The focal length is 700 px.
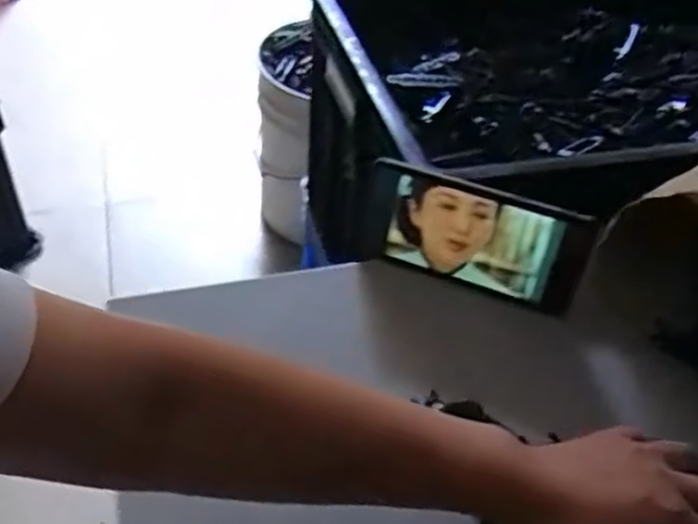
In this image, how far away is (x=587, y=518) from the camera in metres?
0.352

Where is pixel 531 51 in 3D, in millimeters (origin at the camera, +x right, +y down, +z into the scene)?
(214, -246, 818)

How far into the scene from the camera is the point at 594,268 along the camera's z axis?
0.506 meters

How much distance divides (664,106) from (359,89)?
1.069 feet

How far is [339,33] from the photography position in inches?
27.70

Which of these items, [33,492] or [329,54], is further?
[33,492]

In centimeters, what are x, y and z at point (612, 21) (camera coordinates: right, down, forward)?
(30.8, -28.1, 82.0)

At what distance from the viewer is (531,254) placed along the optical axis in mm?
515

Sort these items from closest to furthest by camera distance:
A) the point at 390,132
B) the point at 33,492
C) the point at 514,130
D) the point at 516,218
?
the point at 516,218, the point at 390,132, the point at 514,130, the point at 33,492

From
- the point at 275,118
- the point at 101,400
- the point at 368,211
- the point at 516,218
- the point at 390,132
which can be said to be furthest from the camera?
the point at 275,118

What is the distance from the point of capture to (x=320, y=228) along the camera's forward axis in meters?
0.930

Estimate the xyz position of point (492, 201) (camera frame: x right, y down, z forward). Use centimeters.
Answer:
(10.5, -4.5, 51.5)

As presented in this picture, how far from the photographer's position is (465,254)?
539 mm

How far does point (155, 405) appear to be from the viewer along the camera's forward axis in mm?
289

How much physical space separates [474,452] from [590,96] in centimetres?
49.4

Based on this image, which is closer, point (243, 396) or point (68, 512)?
point (243, 396)

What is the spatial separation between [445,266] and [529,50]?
1.282 ft

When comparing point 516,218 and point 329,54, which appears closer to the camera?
point 516,218

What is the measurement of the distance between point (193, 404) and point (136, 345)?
0.034 meters

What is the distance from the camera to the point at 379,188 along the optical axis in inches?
29.26

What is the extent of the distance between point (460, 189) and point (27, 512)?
79.2 centimetres

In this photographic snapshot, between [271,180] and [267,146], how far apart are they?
0.307 feet

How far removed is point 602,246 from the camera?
1.642 ft
